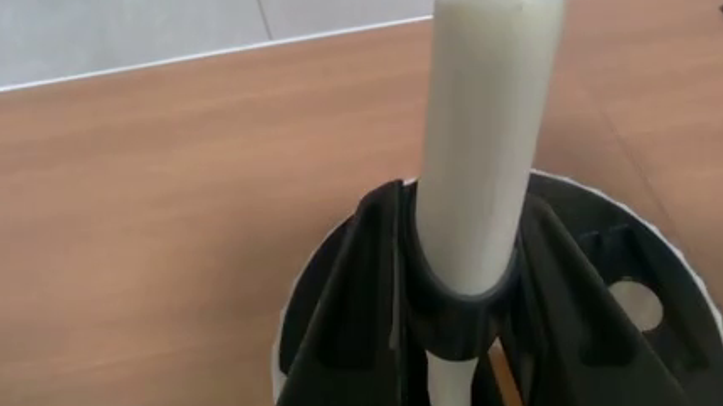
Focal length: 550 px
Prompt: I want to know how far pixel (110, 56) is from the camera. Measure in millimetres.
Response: 646mm

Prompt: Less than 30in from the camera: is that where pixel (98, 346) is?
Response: yes

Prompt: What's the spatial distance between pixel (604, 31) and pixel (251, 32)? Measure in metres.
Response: 0.381m

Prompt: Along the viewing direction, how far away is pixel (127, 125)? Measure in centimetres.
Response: 57.6cm

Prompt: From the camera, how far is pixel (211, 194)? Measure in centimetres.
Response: 51.0cm

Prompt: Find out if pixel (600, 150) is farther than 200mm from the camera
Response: yes

